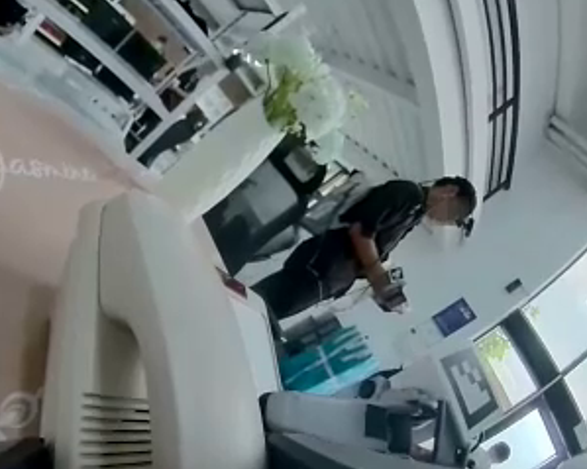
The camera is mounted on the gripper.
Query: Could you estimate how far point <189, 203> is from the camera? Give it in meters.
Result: 0.334 m from the camera.
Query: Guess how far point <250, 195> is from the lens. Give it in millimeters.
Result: 1081 mm, roughly.
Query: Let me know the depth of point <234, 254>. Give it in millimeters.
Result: About 1153 mm.
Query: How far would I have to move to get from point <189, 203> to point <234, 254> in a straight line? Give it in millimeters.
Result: Around 833 mm.
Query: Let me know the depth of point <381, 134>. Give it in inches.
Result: Maybe 149.2 in.
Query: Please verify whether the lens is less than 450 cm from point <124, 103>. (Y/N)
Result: Y.
